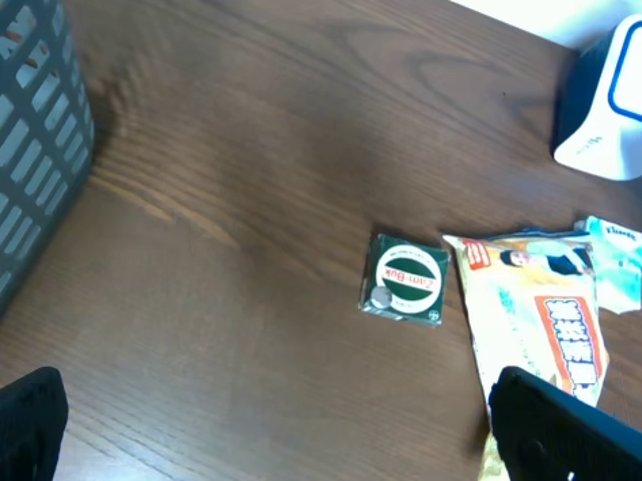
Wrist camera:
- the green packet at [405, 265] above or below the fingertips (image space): above
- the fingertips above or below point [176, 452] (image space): above
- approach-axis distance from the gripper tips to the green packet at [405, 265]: 242 millimeters
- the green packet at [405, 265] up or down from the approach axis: down
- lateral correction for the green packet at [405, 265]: right by 106 millimeters
